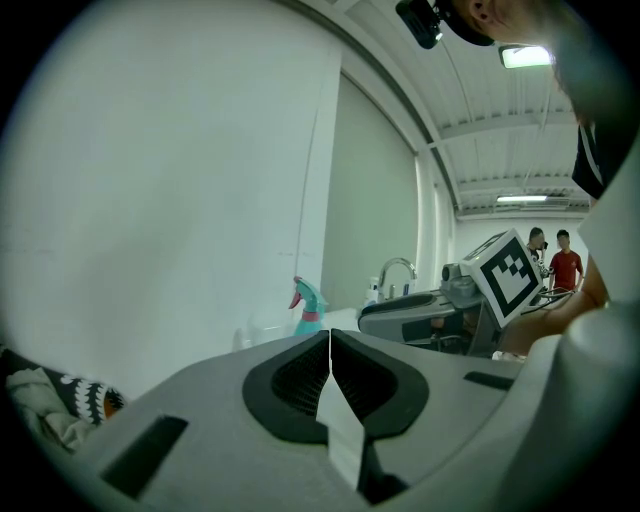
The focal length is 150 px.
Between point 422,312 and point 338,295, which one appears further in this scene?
point 338,295

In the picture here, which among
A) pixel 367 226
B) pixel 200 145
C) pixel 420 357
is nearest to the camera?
pixel 420 357

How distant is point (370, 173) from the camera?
0.963 m

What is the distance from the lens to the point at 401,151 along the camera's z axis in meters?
1.376

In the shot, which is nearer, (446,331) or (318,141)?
(446,331)

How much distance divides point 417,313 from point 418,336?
0.079ft

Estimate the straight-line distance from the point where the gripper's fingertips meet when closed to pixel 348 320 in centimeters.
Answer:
46.5

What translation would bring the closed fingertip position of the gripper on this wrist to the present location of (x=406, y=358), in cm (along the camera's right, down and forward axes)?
(3.4, -0.2, -4.9)

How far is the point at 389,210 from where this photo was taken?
3.744ft

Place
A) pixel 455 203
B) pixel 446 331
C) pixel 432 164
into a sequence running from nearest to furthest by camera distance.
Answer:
pixel 446 331 → pixel 432 164 → pixel 455 203

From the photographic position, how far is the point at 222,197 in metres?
0.304

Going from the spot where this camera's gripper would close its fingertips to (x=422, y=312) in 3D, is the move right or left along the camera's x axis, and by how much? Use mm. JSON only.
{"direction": "right", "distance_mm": 91}

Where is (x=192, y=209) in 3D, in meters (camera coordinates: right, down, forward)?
(-0.286, -0.102, 0.264)

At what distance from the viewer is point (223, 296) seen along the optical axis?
31.3 centimetres

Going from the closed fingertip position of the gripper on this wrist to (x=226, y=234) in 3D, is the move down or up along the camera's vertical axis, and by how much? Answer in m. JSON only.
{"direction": "up", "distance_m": 0.103}

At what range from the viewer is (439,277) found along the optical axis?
88.48 inches

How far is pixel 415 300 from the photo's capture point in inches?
6.68

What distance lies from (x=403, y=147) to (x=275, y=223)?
1926 mm

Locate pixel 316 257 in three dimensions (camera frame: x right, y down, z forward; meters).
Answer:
(-0.020, 0.005, 0.476)

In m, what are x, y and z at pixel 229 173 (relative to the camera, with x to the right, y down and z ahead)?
(-0.227, -0.202, 0.308)

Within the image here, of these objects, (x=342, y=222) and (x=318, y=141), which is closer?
(x=318, y=141)

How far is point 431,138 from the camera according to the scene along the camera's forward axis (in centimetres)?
152.6

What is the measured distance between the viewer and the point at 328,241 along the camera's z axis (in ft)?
2.413

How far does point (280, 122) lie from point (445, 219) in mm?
3014

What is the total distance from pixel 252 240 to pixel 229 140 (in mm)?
273

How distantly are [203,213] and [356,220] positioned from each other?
2.498 feet

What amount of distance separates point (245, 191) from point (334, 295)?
0.630 metres
